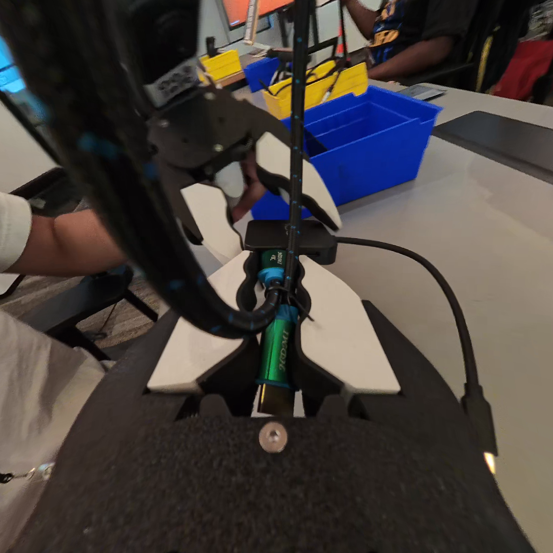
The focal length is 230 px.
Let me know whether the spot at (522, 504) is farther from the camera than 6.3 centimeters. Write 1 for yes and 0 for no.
1
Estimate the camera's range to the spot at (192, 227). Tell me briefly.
16.3 centimeters, roughly.
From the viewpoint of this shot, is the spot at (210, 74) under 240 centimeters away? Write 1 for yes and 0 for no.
1
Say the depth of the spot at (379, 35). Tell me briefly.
Roughly 101.1 centimeters.
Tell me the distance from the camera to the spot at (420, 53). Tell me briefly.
88.4 centimeters.
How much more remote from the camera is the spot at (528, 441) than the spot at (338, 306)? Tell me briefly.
by 7.8 centimeters
